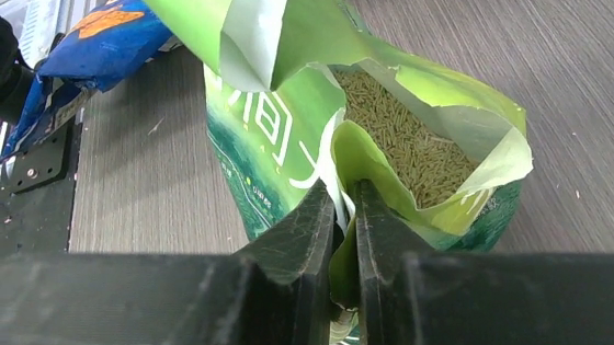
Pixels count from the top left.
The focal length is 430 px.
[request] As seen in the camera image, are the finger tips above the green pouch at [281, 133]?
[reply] no
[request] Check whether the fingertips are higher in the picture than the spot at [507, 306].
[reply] yes
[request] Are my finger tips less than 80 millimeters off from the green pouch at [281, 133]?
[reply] yes
